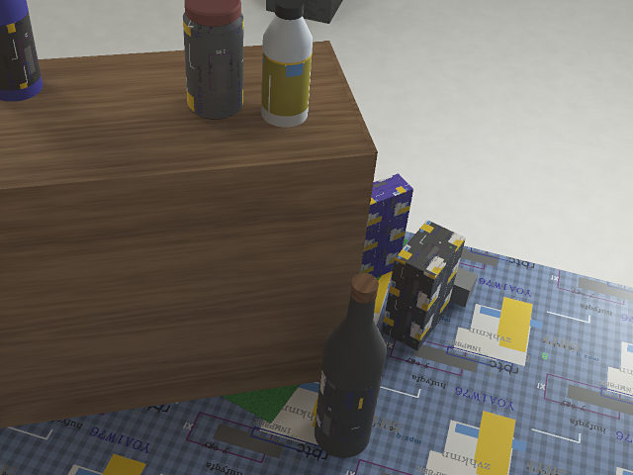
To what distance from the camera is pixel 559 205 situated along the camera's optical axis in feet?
8.563

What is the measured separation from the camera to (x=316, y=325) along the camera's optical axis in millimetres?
1108

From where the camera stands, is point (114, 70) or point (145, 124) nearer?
point (145, 124)

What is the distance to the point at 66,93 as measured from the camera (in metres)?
0.967

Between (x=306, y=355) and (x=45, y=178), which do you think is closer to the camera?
(x=45, y=178)

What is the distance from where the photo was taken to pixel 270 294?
104.5 centimetres

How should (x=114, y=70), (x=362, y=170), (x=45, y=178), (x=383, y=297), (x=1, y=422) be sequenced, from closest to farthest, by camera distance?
(x=45, y=178)
(x=362, y=170)
(x=114, y=70)
(x=1, y=422)
(x=383, y=297)

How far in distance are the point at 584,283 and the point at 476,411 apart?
13.10 inches

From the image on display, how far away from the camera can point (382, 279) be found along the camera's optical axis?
4.438 feet

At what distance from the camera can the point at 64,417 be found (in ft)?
3.696

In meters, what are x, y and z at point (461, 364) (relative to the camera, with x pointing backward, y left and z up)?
(-1.240, -0.213, -0.187)

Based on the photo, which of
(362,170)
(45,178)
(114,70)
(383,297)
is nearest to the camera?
(45,178)

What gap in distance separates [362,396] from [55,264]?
0.391 metres

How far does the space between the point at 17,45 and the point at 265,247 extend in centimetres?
35.1

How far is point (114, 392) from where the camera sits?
1113 millimetres

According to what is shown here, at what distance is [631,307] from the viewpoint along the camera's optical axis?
4.410 feet

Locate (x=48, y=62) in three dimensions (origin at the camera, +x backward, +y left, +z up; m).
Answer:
(-1.009, 0.321, 0.209)

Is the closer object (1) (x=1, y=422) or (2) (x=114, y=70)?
(2) (x=114, y=70)

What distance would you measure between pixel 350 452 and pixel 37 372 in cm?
41.4

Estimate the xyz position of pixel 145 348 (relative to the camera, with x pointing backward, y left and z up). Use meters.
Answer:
(-1.065, 0.216, -0.141)

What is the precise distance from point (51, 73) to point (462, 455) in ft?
2.349

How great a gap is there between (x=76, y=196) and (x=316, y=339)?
40.2 cm

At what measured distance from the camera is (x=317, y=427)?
1.107 m
